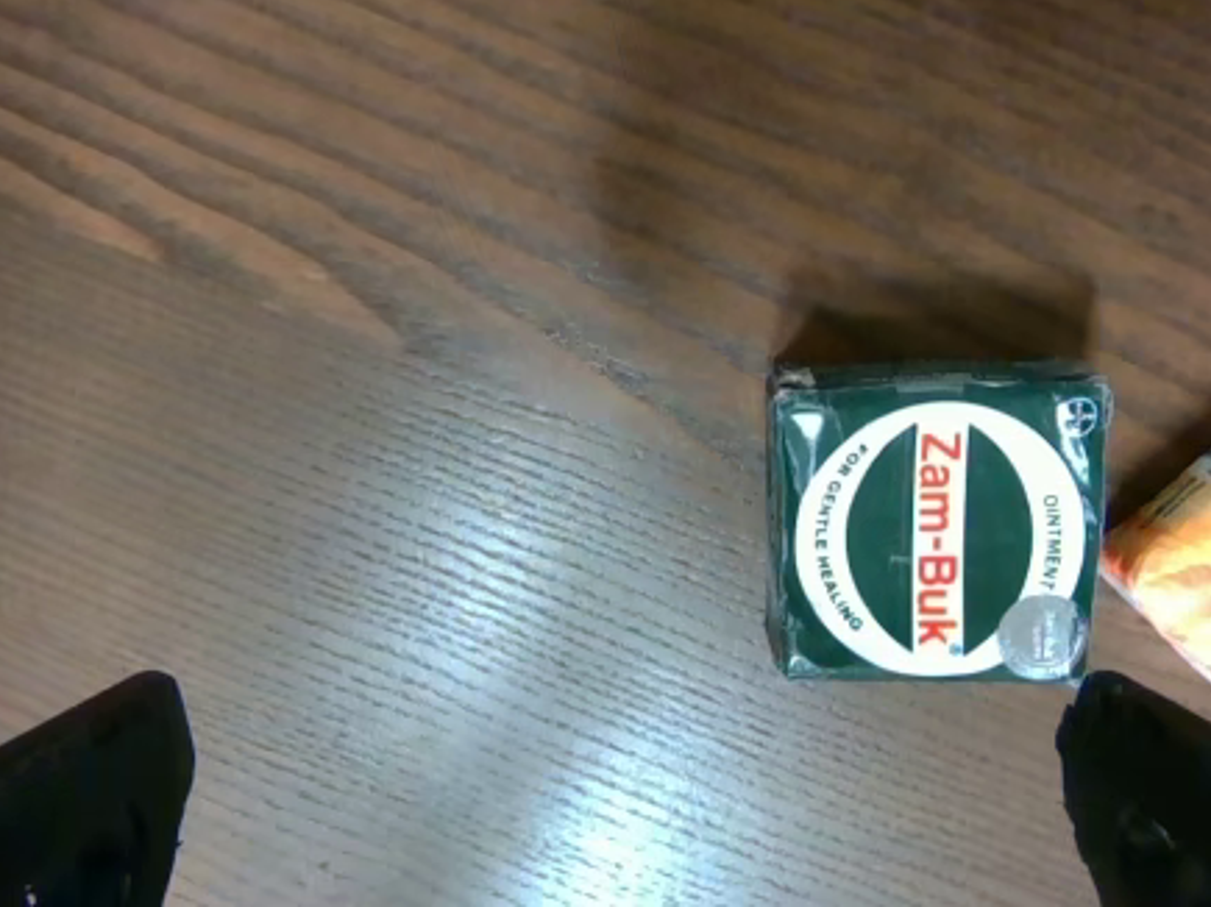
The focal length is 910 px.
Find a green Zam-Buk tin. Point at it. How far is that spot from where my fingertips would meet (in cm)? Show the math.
Where the fingertips would meet: pixel (608, 728), depth ~ 9.5 cm
Green Zam-Buk tin: pixel (934, 457), depth ~ 17.2 cm
Forward = object depth - fingertip depth = 17.2 - 9.5 = 7.7 cm
Right of the fingertips ~ 6.1 cm
Down from the fingertips ~ -2.4 cm
Straight-line distance = sqrt(forward**2 + right**2 + down**2) = sqrt(7.7**2 + 6.1**2 + (-2.4)**2) = 10.1 cm
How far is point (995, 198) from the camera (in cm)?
18.6
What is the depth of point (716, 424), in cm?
20.1
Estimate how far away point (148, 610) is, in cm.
22.6
